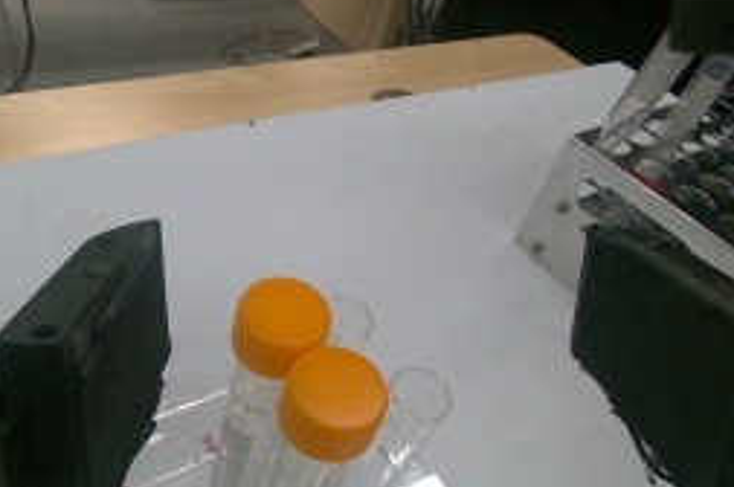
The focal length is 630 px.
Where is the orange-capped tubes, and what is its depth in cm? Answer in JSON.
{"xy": [303, 410], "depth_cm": 11.8}
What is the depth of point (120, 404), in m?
0.078
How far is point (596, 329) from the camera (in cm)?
9.7
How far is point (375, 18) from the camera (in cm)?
191.0
